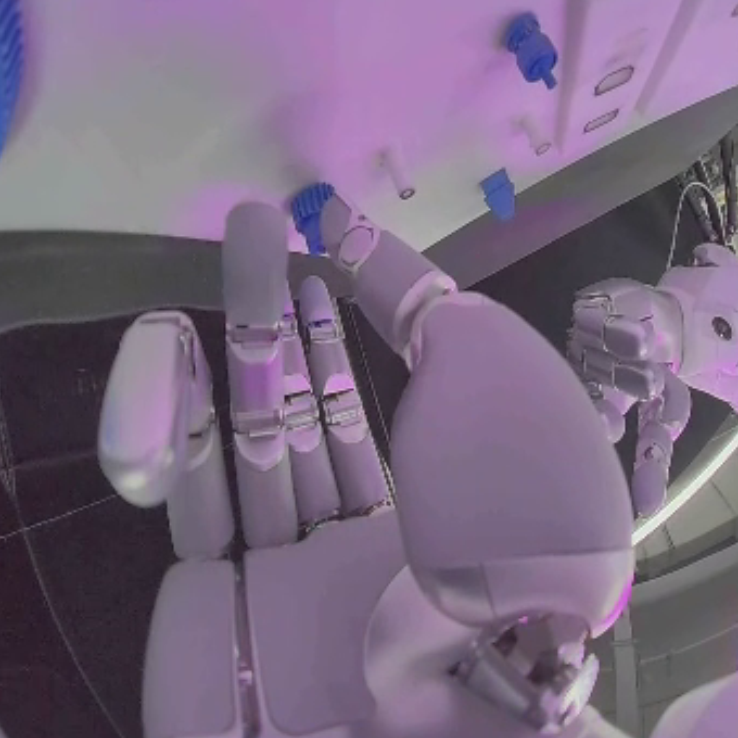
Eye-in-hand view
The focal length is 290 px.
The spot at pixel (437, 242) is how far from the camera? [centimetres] 26.8 cm.
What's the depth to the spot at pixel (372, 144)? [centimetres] 10.7 cm.
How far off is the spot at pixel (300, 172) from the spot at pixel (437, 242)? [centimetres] 18.9 cm.
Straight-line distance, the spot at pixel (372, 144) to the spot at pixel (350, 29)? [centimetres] 5.1 cm.
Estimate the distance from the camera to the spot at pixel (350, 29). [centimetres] 5.7 cm.
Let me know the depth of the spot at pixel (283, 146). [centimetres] 9.0 cm.
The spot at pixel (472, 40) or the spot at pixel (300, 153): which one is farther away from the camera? The spot at pixel (300, 153).
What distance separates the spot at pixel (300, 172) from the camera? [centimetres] 10.7 cm.
